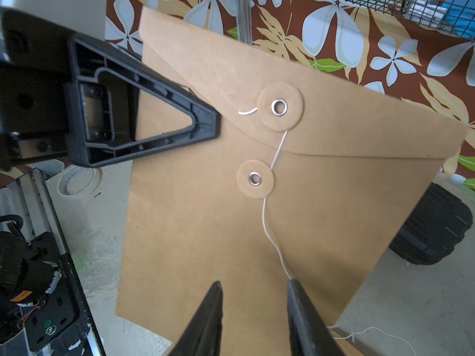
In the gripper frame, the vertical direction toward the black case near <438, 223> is down.
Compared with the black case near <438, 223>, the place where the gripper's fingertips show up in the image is lower.
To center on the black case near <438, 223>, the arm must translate right.
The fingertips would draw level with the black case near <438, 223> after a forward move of 21.7 cm.
